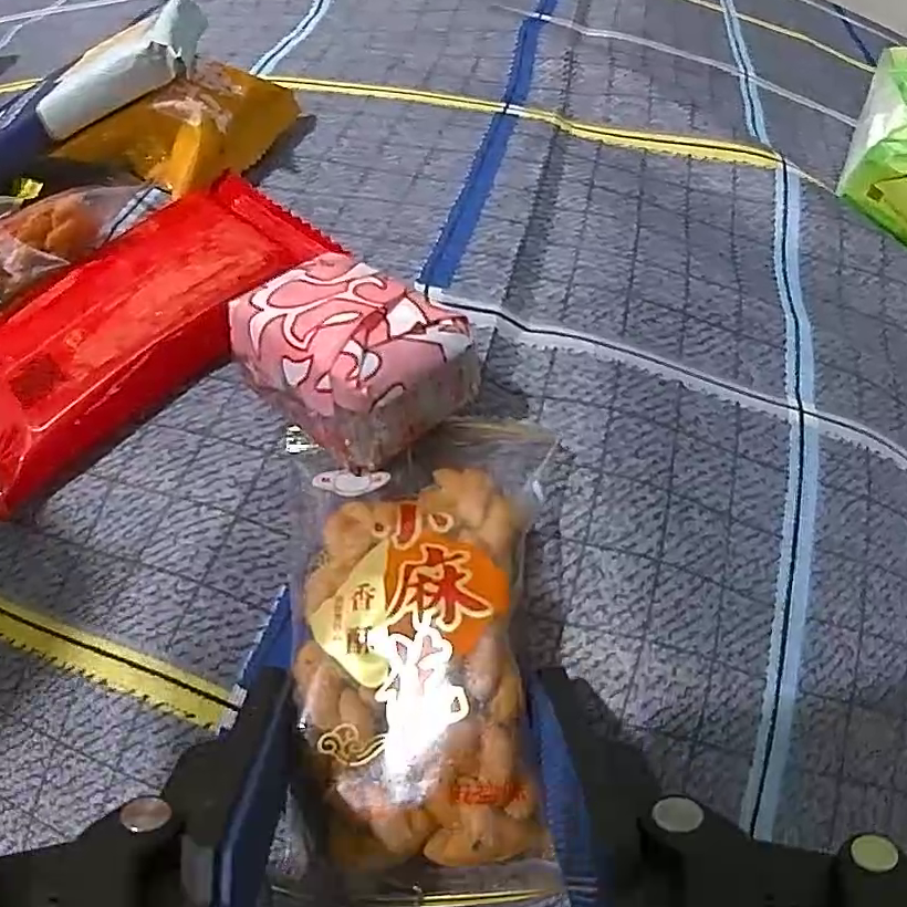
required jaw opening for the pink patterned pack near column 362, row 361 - 3.8 centimeters.
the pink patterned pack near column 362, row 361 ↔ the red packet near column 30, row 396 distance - 8.3 centimeters.
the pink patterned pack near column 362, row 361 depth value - 12.5 centimeters.
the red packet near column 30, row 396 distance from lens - 14.3 centimeters.
